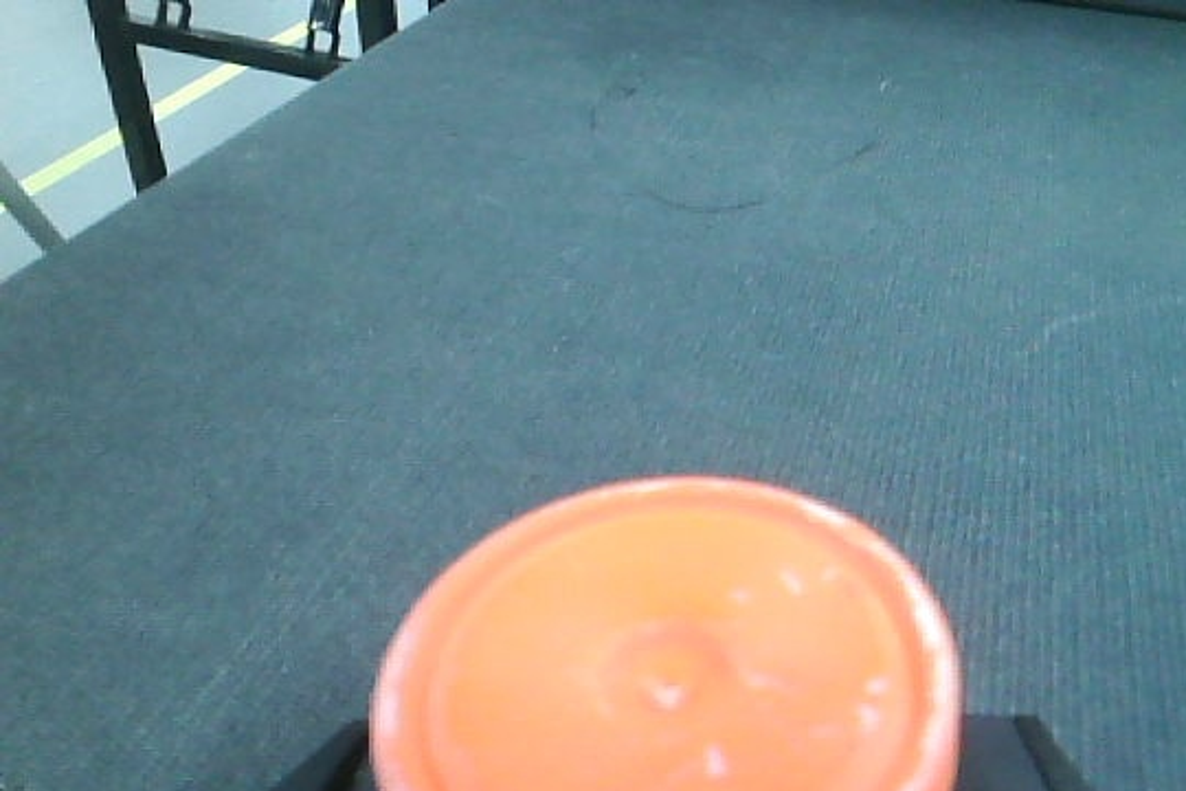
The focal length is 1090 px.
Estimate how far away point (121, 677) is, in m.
0.173
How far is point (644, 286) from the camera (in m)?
0.275
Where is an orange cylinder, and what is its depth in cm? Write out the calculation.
Position in the image: (666, 712)
Edge pixels: (374, 765), (954, 765)
Size in the image = 954 - 374 = 580 px
Real size ≈ 4.2 cm
Distance = focal length × real size / size in the image = 1090 × 4.2 / 580 = 7.9 cm
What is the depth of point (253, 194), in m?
0.296
